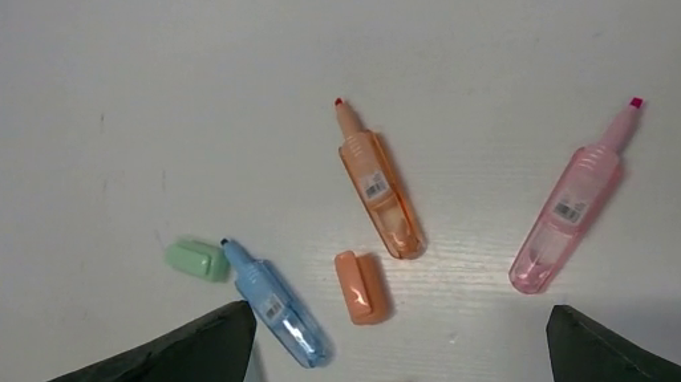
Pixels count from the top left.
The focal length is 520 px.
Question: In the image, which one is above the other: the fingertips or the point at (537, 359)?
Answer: the fingertips

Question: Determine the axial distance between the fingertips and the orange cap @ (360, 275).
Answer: 4 inches

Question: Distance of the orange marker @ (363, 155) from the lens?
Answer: 13 inches

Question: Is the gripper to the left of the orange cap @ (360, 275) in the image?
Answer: no

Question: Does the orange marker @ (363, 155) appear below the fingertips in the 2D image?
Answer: no

